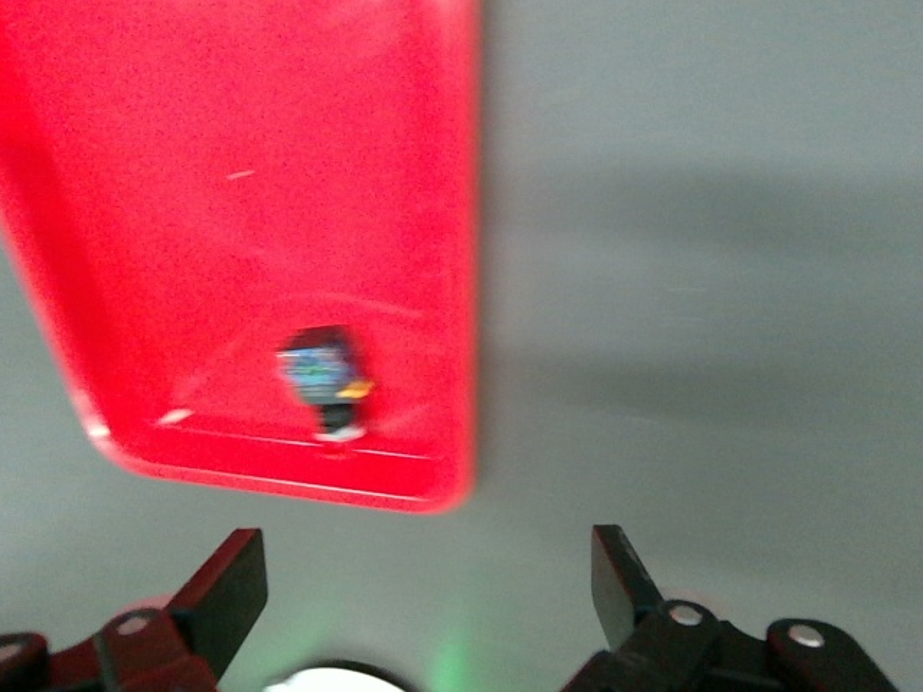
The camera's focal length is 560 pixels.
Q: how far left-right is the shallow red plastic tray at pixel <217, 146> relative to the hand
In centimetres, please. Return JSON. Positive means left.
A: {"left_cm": 12.4}
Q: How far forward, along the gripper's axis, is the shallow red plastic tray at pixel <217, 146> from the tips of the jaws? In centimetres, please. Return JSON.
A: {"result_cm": 14.9}
